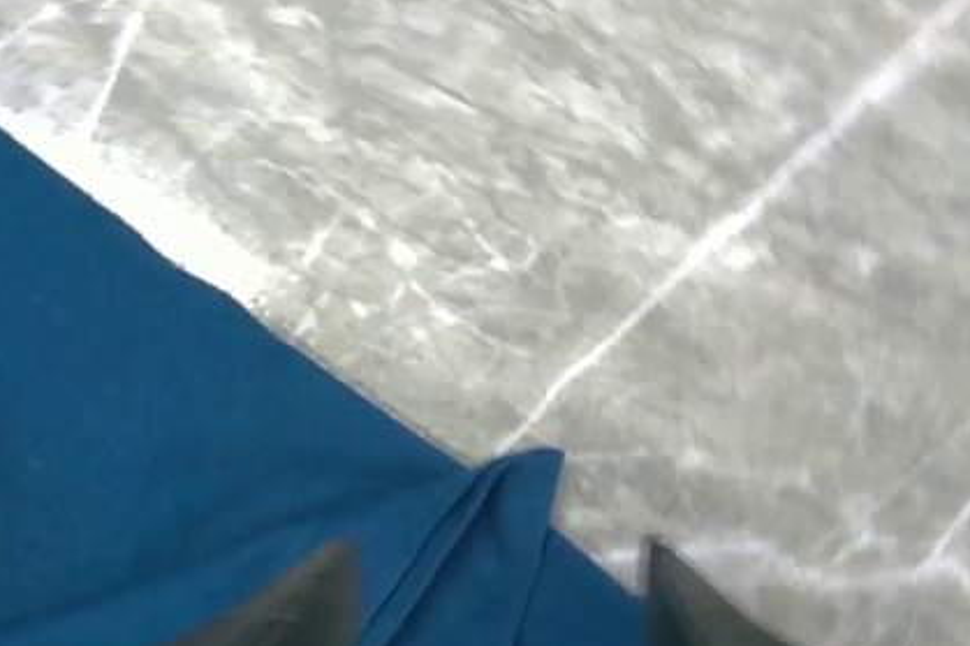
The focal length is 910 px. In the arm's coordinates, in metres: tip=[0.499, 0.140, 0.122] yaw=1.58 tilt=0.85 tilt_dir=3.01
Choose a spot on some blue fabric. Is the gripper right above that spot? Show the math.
Blue fabric: at (49, 454)
Where the gripper would land: (452, 508)
Gap right in the image ≈ -0.102 m
Gap up in the image ≈ 0.015 m
Image right, in the arm's axes = (cos(yaw), sin(yaw)) = (cos(1.58), sin(1.58)) = (-0.009, 1.000)
Image up, in the arm's axes = (-sin(yaw), cos(yaw)) = (-1.000, -0.009)
Move = gap right · image right + gap up · image up = -0.102 · (-0.009, 1.000) + 0.015 · (-1.000, -0.009) = (-0.014, -0.102) m
New position = tip + move = (0.499, 0.140) + (-0.014, -0.102) = (0.485, 0.038) m
Distance to move = √((-0.014)² + (-0.102)²) = 0.103 m
Lined up (within 0.02 m)? 0.103 ≥ 0.02, so no
